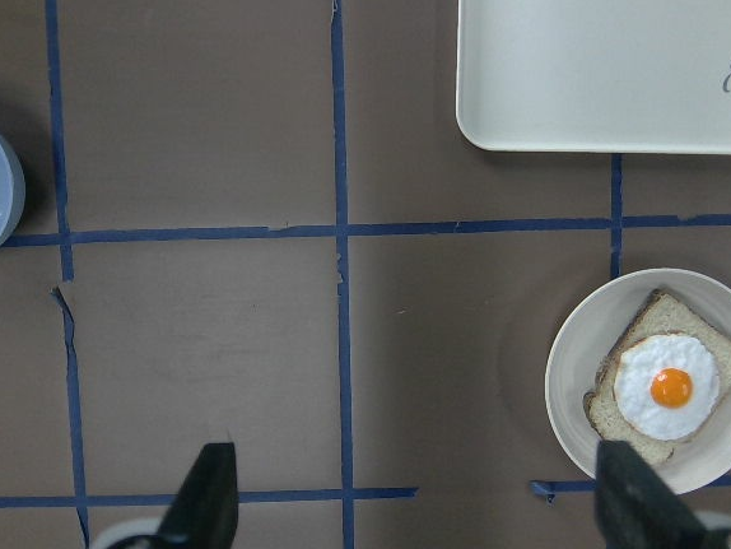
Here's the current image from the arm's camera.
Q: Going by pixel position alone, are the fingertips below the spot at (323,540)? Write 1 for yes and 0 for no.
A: 0
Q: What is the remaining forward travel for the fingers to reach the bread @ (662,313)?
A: 13.5 in
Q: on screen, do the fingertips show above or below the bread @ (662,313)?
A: below
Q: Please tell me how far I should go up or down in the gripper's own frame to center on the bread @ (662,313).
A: 1.6 in down
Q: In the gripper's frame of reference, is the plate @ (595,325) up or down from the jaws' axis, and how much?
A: 2.1 in down
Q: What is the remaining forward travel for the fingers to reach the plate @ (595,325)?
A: 14.0 in
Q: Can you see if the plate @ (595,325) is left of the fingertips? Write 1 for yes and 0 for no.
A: 0
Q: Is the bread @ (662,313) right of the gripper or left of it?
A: right
